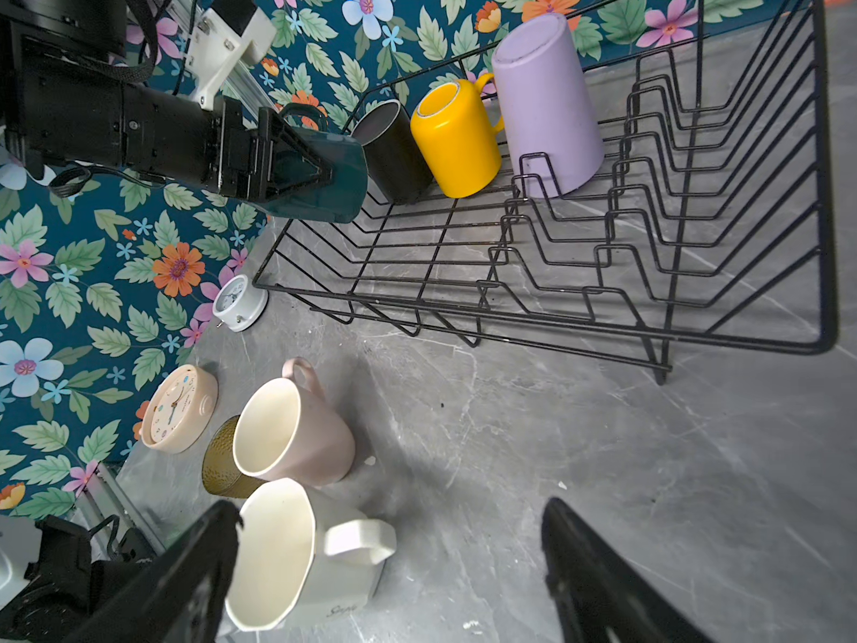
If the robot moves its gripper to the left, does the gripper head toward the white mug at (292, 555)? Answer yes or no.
Yes.
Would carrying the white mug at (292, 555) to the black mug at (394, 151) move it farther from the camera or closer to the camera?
Farther.
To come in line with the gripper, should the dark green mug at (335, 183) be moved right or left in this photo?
Right.
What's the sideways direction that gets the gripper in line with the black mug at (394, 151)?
Right.
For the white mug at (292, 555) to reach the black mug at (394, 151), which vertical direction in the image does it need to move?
Up.
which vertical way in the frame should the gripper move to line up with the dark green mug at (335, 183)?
Up.
